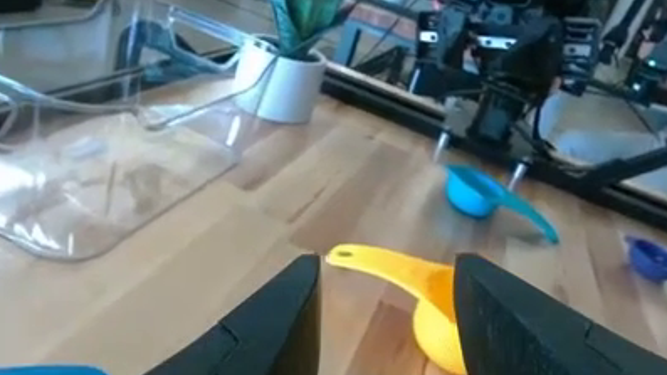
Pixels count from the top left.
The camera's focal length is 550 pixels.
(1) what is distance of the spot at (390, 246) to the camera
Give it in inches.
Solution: 17.9 in
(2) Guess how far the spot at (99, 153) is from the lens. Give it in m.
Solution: 0.306 m
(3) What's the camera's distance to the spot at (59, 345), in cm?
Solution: 27.4 cm
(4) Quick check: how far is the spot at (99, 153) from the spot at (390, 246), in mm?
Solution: 242 mm
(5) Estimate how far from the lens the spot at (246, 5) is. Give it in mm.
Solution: 4048 mm
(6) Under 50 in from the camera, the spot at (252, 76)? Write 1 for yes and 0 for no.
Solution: 1
